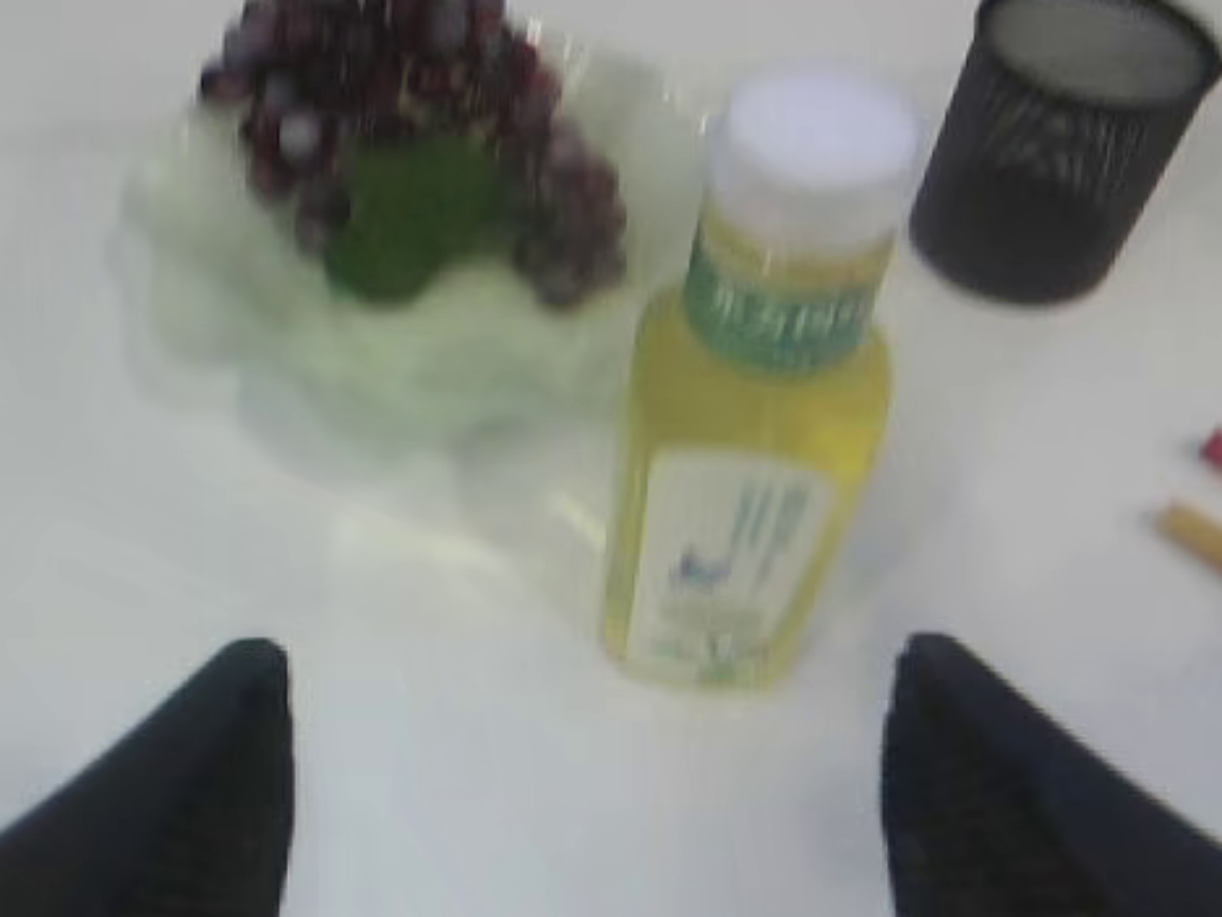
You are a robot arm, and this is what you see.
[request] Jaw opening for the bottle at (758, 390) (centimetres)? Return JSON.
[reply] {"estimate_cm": 5.7}
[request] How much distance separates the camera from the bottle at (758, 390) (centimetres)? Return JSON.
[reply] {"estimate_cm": 27.6}
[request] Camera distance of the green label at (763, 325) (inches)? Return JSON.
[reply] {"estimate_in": 10.4}
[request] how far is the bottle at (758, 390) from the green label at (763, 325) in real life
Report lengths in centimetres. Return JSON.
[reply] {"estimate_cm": 1.8}
